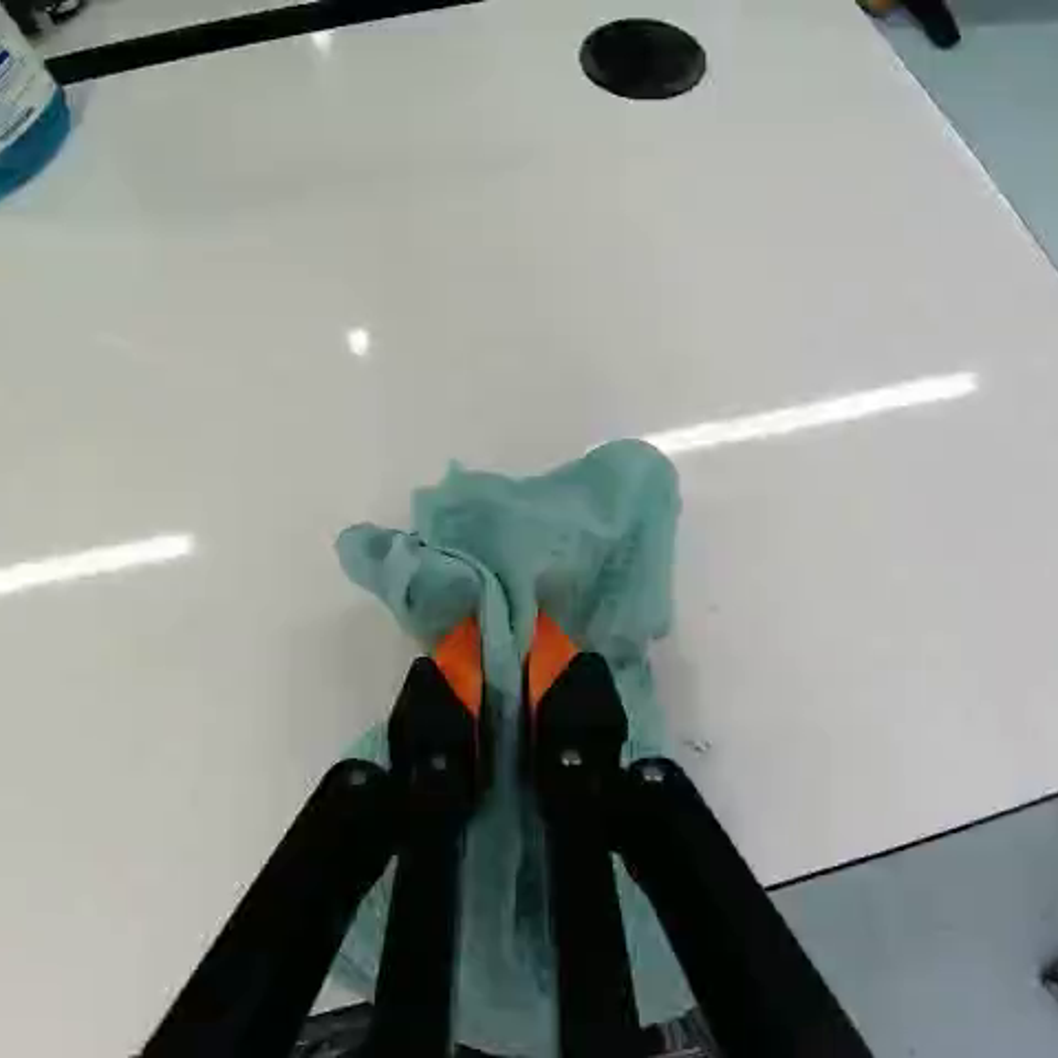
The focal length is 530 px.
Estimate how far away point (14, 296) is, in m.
0.309
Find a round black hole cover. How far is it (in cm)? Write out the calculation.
Pixel: (640, 58)
Edge pixels: (578, 59), (706, 59)
Size in the image = 706 - 578 = 128 px
True size ≈ 9.2 cm
Distance from the camera = focal length · true size / size in the image = 530 · 9.2 / 128 = 38.1 cm
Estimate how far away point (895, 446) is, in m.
0.278
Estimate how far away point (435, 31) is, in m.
0.385
